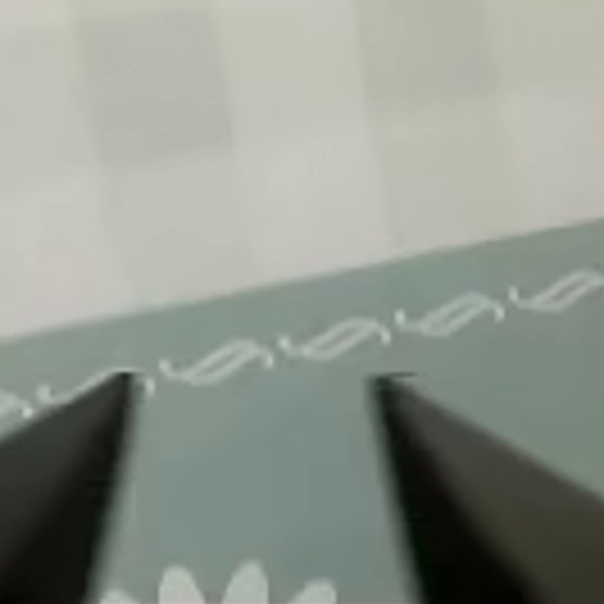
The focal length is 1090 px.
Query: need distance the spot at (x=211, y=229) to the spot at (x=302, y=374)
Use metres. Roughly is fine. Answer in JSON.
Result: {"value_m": 0.05}
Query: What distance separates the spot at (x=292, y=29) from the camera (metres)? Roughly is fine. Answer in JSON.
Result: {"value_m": 0.30}
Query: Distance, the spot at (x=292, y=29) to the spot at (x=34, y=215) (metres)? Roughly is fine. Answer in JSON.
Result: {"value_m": 0.09}
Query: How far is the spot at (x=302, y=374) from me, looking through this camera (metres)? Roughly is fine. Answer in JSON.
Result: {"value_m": 0.32}
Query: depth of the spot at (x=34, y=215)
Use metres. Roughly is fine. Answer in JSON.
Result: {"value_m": 0.30}
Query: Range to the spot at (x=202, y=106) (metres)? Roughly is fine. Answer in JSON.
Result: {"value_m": 0.30}
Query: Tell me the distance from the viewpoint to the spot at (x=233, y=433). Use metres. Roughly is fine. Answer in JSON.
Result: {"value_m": 0.32}
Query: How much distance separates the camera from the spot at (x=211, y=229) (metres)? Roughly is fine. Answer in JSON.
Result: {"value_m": 0.31}
